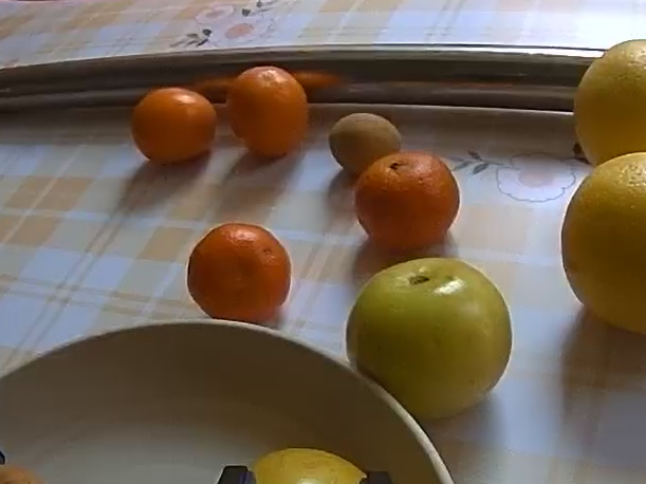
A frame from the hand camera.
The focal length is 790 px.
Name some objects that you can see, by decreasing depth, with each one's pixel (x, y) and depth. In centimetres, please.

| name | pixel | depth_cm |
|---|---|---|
| orange tangerine | [170, 125] | 34.8 |
| orange tangerine | [268, 108] | 33.0 |
| orange tangerine | [406, 202] | 27.3 |
| orange tangerine | [236, 271] | 26.7 |

